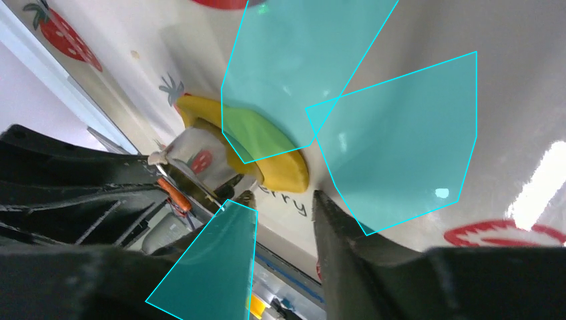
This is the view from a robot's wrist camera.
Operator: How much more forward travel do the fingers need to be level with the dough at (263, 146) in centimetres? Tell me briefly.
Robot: Still 1.0 centimetres.
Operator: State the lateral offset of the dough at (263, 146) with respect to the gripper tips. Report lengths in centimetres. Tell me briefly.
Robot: Roughly 1.0 centimetres to the left.
